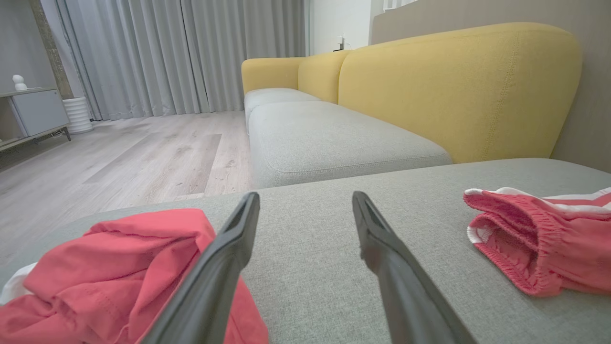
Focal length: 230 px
Give the depth of pixel column 349, row 222 relative to the camera. I need it in meters. Format: JSON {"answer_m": 0.29}
What distance is there between pixel column 117, row 148 and the yellow backrest at column 454, row 86, in meters? Format: JSON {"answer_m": 2.31}
How do pixel column 117, row 148 and the yellow backrest at column 454, row 86 compare, which is closer to the camera? Format: JSON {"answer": "yellow backrest at column 454, row 86"}
Report the depth value at pixel column 517, row 113. I need it in meters. Format: JSON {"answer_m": 0.59}
Is pixel column 110, row 87 farther from the camera than pixel column 138, row 137, or is it the other way around? Format: JSON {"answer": "pixel column 110, row 87"}
